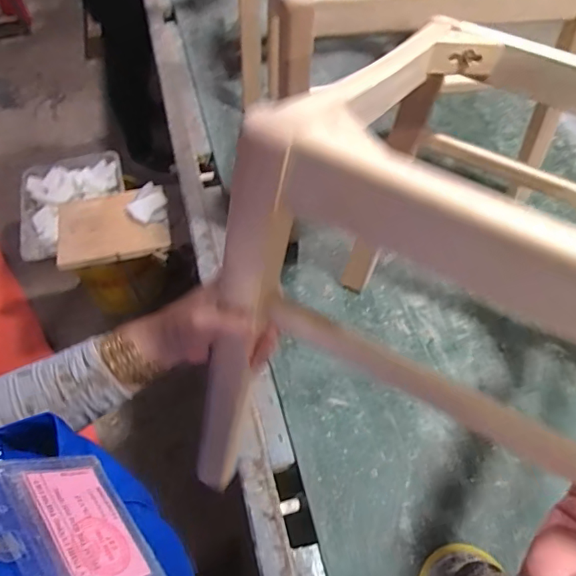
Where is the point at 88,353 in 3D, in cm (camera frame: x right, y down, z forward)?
(-17.5, 5.7, 42.6)

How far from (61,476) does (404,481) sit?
1.698 ft

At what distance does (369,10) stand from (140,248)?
0.715 m

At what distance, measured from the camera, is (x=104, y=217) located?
1169 mm

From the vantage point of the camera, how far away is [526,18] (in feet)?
2.255

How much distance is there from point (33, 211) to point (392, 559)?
1.411 metres

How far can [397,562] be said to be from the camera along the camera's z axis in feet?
2.059

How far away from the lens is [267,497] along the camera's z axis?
2.236 ft

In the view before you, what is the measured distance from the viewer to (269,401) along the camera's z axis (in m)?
0.765

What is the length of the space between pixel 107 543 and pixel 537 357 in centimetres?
72.1

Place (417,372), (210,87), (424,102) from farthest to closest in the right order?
(210,87) → (424,102) → (417,372)

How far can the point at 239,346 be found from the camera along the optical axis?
37.6 centimetres

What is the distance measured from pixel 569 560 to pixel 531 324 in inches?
22.67

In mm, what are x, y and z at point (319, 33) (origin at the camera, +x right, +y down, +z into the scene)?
(42, -338, 647)

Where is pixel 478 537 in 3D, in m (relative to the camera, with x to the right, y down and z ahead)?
(0.251, 0.329, 0.642)

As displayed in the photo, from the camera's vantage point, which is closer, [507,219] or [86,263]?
[507,219]

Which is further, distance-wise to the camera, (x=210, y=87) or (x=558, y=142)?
(x=210, y=87)

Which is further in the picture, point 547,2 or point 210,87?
point 210,87

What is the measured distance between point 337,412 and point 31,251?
1.103 meters

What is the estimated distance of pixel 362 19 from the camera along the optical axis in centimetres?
64.5

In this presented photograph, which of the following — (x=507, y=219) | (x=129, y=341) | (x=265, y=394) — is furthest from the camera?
(x=265, y=394)

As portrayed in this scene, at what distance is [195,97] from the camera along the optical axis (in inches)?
49.29

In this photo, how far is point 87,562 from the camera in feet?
0.825
